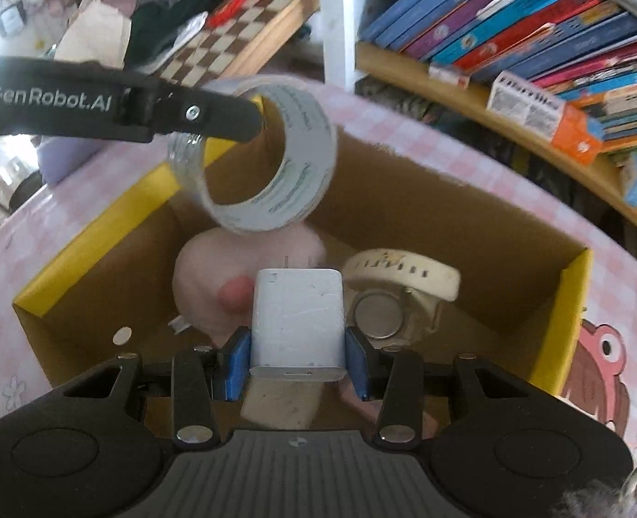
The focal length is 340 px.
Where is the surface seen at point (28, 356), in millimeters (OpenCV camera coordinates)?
(-272, 95, 230)

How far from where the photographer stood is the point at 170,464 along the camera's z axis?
1.89 inches

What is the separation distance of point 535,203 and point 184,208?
0.336m

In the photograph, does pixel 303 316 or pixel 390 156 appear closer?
pixel 303 316

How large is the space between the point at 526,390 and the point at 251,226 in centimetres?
15.7

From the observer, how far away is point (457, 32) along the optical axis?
33.9 cm

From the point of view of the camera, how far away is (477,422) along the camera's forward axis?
0.192 feet

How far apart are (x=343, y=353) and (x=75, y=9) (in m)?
2.577

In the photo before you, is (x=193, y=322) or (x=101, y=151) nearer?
(x=193, y=322)

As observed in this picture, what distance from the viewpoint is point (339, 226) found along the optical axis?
0.874ft

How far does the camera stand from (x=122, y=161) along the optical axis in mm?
374

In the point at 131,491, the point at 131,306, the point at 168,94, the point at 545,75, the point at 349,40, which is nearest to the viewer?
the point at 131,491

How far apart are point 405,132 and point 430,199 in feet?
0.724

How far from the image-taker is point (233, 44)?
0.372 m

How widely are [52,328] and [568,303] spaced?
0.282m

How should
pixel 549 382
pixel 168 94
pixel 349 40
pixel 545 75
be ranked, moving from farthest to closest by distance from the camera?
1. pixel 349 40
2. pixel 545 75
3. pixel 549 382
4. pixel 168 94

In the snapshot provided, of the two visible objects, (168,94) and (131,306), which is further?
(131,306)

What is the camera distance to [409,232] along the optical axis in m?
0.221

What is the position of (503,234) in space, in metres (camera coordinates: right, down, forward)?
(0.103, -0.013, 0.171)

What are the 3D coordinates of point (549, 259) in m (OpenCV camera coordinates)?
(0.128, 0.001, 0.159)

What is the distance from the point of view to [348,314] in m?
0.235

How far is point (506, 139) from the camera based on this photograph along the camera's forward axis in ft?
1.459

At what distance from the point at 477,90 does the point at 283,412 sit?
0.408m
